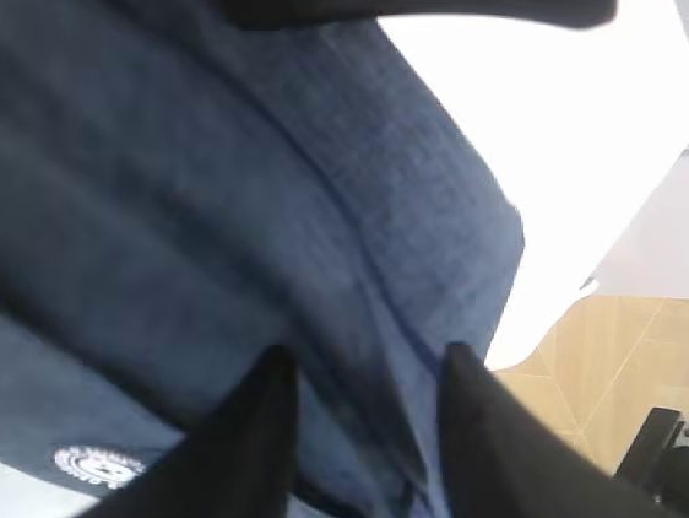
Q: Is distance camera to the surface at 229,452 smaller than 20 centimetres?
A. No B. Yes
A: B.
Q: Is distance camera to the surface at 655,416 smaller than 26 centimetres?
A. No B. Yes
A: A.
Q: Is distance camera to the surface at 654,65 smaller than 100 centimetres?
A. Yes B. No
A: A.
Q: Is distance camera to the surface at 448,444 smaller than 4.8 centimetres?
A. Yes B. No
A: B.
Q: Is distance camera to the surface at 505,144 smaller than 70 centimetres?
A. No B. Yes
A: B.
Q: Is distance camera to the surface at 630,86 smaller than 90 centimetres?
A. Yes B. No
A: A.
